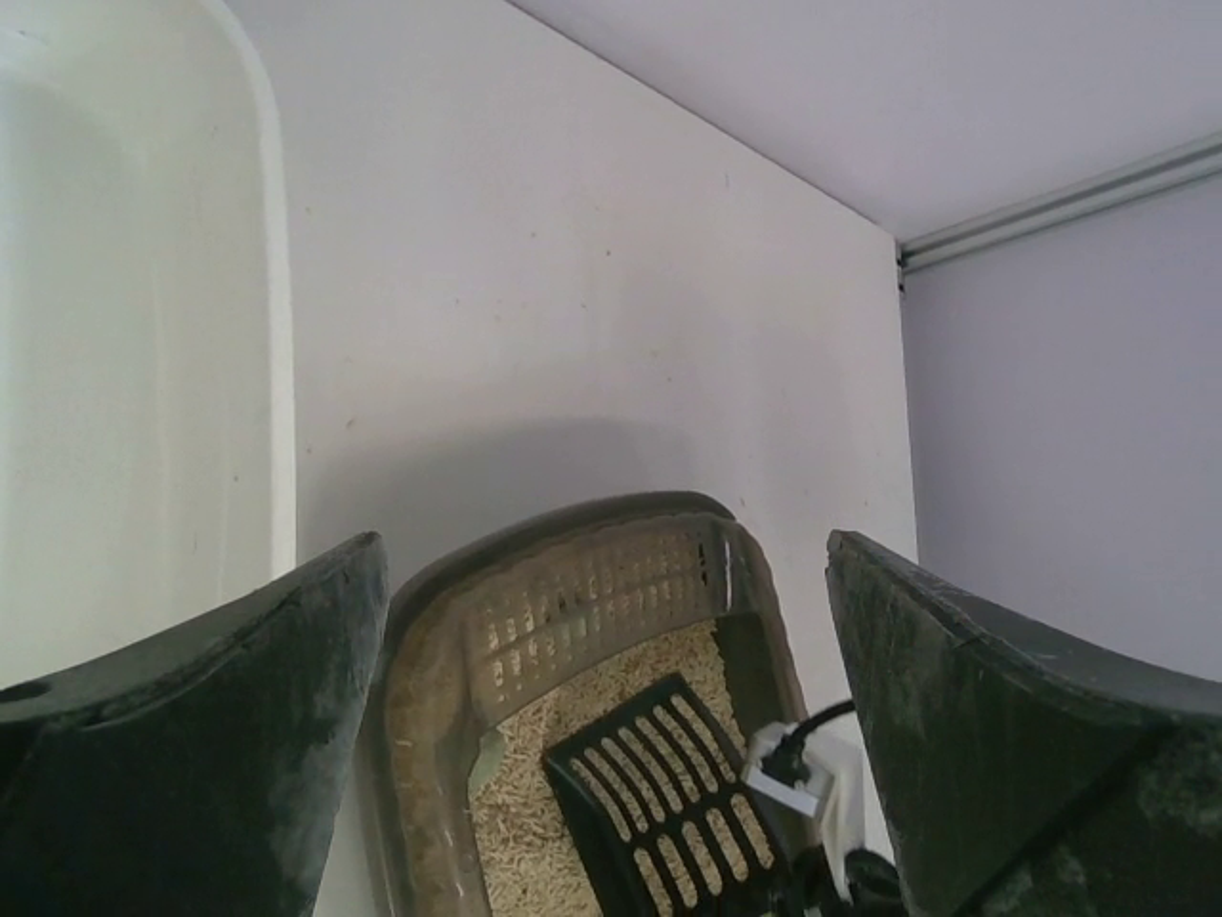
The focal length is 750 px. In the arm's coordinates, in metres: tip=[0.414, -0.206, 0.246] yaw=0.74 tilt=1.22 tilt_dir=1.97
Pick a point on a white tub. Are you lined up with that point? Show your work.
White tub: at (149, 497)
Going straight down, the gripper lands at: (241, 588)
Gap right in the image: about -0.038 m
Gap up in the image: about 0.035 m
Image right, in the arm's axes = (cos(yaw), sin(yaw)) = (cos(0.74), sin(0.74)) = (0.738, 0.674)
Image up, in the arm's axes = (-sin(yaw), cos(yaw)) = (-0.674, 0.738)
Move = gap right * image right + gap up * image up = -0.038 * (0.738, 0.674) + 0.035 * (-0.674, 0.738) = (-0.052, 0.000) m
Target = tip + move = (0.414, -0.206) + (-0.052, 0.000) = (0.362, -0.206) m
Distance to move = sqrt((-0.052)^2 + 0.000^2) = 0.052 m
Lined up (within 0.02 m)? 0.052 >= 0.02, so no
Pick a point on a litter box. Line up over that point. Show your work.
Litter box: at (510, 616)
Going straight down, the gripper lands at: (241, 588)
Gap right in the image: about 0.090 m
Gap up in the image: about -0.011 m
Image right, in the arm's axes = (cos(yaw), sin(yaw)) = (cos(0.74), sin(0.74)) = (0.738, 0.674)
Image up, in the arm's axes = (-sin(yaw), cos(yaw)) = (-0.674, 0.738)
Move = gap right * image right + gap up * image up = 0.090 * (0.738, 0.674) + (-0.011) * (-0.674, 0.738) = (0.074, 0.053) m
Target = tip + move = (0.414, -0.206) + (0.074, 0.053) = (0.488, -0.153) m
Distance to move = sqrt(0.074^2 + 0.053^2) = 0.091 m
Lined up to begin with (within 0.02 m)? 0.091 >= 0.02, so no
